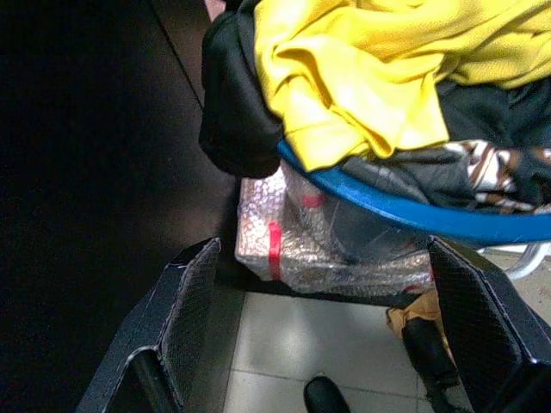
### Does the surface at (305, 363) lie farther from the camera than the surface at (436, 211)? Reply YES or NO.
YES

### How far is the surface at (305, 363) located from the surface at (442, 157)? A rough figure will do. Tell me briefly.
Measured point to point, the surface at (305, 363) and the surface at (442, 157) are 57 centimetres apart.

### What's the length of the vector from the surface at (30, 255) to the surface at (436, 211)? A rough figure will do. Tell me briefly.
Measured in 3D, the distance from the surface at (30, 255) to the surface at (436, 211) is 20 centimetres.

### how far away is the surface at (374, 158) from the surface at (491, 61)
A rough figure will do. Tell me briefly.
The distance from the surface at (491, 61) to the surface at (374, 158) is 10 centimetres.

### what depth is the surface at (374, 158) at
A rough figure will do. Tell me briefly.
The range from the camera to the surface at (374, 158) is 18 centimetres.

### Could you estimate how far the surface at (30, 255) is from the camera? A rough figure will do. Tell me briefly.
The surface at (30, 255) appears at a camera distance of 16 centimetres.

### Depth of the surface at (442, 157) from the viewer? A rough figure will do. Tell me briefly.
Looking through the camera, the surface at (442, 157) is about 19 centimetres away.

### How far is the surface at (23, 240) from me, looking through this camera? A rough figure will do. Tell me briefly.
The camera is separated from the surface at (23, 240) by 16 centimetres.

